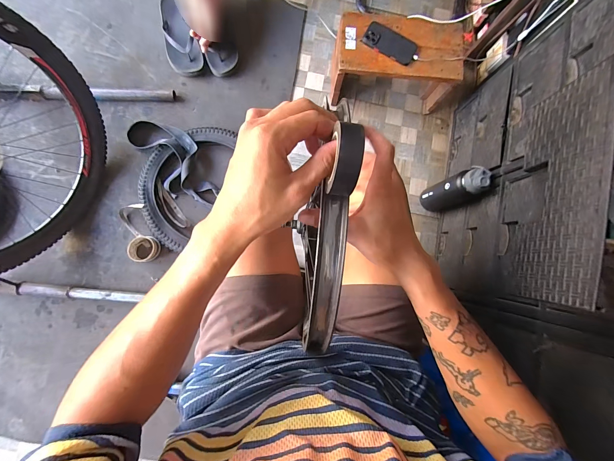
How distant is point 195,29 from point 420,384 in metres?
1.221

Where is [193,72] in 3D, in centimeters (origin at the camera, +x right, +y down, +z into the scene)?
(-41.8, -57.9, 100.7)

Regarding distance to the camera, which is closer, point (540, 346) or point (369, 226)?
point (369, 226)

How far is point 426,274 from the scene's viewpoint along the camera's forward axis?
29.6cm

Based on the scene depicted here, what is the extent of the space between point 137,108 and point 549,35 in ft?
4.129

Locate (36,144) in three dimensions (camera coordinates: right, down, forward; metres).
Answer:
(-0.932, -0.296, 0.945)

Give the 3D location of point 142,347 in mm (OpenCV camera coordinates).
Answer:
(-150, 106, 249)

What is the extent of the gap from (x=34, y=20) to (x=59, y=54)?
0.503m

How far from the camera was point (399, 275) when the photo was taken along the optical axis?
0.302 m

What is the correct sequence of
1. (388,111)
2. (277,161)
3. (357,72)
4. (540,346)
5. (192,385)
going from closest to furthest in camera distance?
1. (277,161)
2. (192,385)
3. (540,346)
4. (357,72)
5. (388,111)

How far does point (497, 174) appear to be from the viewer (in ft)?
2.555

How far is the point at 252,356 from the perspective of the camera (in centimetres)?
40.5

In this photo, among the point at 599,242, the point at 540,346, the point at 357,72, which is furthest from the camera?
the point at 357,72

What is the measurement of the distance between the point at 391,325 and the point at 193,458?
308 mm

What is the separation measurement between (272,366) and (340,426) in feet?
0.415

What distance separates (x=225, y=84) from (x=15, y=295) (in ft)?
3.332

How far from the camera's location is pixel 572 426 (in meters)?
0.486

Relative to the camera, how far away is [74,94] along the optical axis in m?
0.783

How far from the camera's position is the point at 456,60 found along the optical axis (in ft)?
2.829

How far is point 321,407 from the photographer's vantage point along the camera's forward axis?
0.322 m

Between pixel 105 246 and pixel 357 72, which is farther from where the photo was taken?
pixel 105 246

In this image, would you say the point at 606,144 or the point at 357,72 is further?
the point at 357,72

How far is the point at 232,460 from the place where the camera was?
11.26 inches
